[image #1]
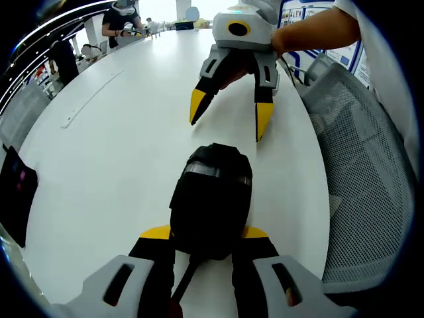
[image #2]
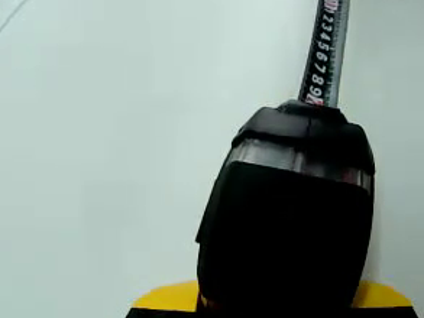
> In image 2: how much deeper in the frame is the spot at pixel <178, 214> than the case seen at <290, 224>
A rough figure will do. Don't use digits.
eleven centimetres
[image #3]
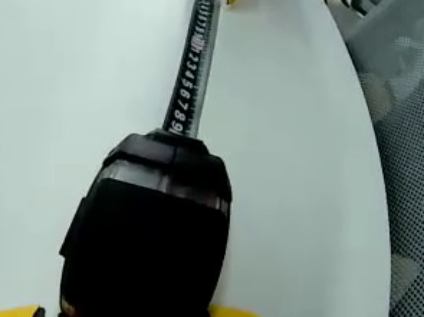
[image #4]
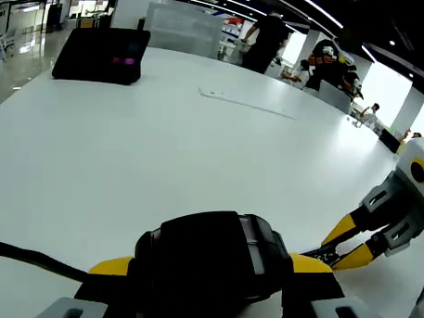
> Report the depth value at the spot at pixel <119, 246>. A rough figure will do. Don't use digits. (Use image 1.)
twelve centimetres
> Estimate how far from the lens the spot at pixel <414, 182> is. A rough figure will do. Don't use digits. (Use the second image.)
fifteen centimetres
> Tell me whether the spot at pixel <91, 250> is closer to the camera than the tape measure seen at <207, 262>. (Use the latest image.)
no
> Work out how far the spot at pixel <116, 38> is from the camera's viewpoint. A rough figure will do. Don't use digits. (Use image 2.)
twenty-five centimetres
